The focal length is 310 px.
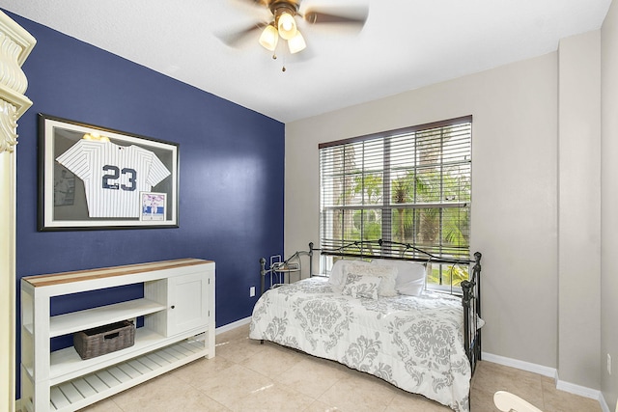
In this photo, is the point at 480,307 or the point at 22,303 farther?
the point at 480,307

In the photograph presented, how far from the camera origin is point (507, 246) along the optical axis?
9.15 ft

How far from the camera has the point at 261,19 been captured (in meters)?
2.18

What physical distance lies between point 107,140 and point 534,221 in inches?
145

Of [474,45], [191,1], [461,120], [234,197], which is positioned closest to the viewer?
[191,1]

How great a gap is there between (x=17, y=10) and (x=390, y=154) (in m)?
3.32

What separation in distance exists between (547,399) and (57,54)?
174 inches

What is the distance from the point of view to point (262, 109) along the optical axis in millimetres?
3969

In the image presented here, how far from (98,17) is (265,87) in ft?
4.98

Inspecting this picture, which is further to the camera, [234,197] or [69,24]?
[234,197]

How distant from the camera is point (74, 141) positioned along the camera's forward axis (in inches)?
95.6

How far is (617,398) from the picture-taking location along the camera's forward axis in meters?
1.83

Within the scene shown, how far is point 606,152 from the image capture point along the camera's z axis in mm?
2123

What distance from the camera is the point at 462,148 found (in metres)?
3.09

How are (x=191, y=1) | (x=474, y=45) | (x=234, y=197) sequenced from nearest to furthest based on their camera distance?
(x=191, y=1), (x=474, y=45), (x=234, y=197)

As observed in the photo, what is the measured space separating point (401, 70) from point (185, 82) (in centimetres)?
216

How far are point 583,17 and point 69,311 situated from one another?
171 inches

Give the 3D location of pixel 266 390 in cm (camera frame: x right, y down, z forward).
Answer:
(-32, 141, 237)

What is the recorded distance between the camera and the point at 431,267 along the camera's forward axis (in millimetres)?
3246

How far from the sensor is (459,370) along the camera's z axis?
2.07 meters

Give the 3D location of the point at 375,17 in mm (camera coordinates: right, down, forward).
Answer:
(462, -1314, 2168)

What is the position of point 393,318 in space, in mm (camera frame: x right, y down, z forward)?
(656, 877, 2412)

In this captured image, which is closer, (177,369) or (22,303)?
(22,303)
